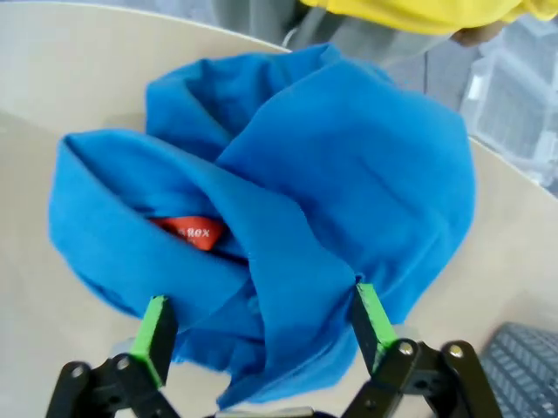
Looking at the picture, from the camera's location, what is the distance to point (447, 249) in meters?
0.170

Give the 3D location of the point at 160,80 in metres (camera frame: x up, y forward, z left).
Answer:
(0.075, 0.155, 0.065)

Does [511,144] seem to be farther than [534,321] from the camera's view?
Yes

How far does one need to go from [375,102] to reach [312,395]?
25.4cm

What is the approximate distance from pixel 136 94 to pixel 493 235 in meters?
0.300

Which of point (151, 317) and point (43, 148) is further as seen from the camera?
point (43, 148)

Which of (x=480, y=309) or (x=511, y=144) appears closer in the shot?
(x=480, y=309)

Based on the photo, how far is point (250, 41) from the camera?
0.611 feet

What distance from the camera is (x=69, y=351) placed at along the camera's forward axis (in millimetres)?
239

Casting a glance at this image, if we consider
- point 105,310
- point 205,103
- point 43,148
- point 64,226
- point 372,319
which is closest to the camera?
point 372,319

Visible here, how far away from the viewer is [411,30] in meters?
0.295

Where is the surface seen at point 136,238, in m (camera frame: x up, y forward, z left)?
(-0.009, 0.130, 0.063)

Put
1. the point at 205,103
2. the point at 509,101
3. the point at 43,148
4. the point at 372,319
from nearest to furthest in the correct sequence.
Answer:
1. the point at 372,319
2. the point at 205,103
3. the point at 43,148
4. the point at 509,101

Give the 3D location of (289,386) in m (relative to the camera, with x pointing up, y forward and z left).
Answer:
(-0.089, 0.152, -0.006)

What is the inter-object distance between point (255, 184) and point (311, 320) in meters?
0.063

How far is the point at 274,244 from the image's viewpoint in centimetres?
12.1

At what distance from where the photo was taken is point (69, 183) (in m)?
0.133

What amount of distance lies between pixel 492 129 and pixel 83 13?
4.455 feet

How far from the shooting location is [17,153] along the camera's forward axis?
0.193 metres

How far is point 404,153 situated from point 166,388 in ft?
0.903

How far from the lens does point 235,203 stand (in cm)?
11.7

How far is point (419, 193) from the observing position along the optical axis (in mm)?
140

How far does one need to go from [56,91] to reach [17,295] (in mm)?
193
